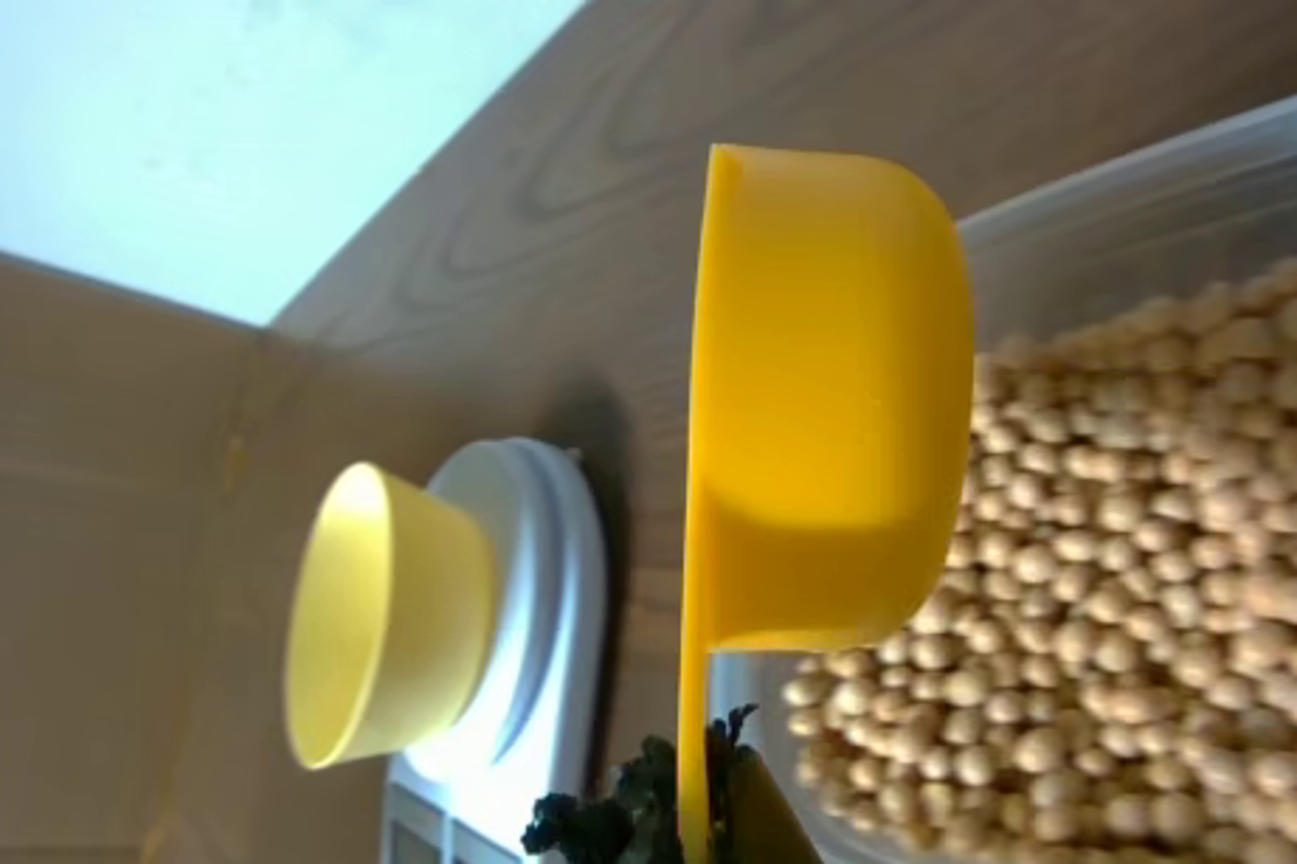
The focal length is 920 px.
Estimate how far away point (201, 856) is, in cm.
82.1
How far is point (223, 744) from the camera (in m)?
0.839
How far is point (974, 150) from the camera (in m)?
0.252
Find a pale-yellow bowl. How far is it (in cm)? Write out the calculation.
Location: (389, 629)
Edge pixels: (372, 756), (410, 488)
Apparent size = sqrt((410 - 372)**2 + (756 - 488)**2) = 271 px
Physical size ~ 9.8 cm
Depth = focal length * physical size / apparent size = 920 * 9.8 / 271 = 33.3 cm
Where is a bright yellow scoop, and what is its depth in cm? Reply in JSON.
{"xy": [834, 313], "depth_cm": 9.5}
